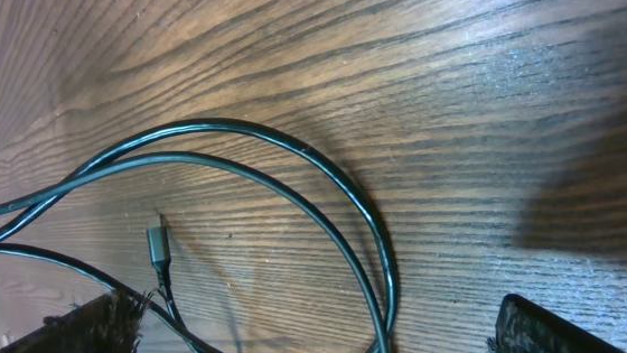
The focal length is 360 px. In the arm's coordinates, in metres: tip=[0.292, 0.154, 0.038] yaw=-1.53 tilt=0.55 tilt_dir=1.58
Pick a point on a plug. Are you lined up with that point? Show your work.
Plug: at (156, 243)
Where the gripper would land: (393, 228)
Gap right in the picture ≈ -0.151 m
Gap up in the picture ≈ -0.060 m
Picture right, in the arm's axes = (cos(yaw), sin(yaw)) = (cos(-1.53), sin(-1.53)) = (0.041, -0.999)
Picture up, in the arm's axes = (-sin(yaw), cos(yaw)) = (0.999, 0.041)
Move = gap right × picture right + gap up × picture up = -0.151 × (0.041, -0.999) + (-0.060) × (0.999, 0.041) = (-0.066, 0.148) m
New position = tip + move = (0.292, 0.154) + (-0.066, 0.148) = (0.226, 0.302) m
Length of the move = √((-0.066)² + 0.148²) = 0.162 m
Lined up (within 0.02 m)? 0.162 ≥ 0.02, so no
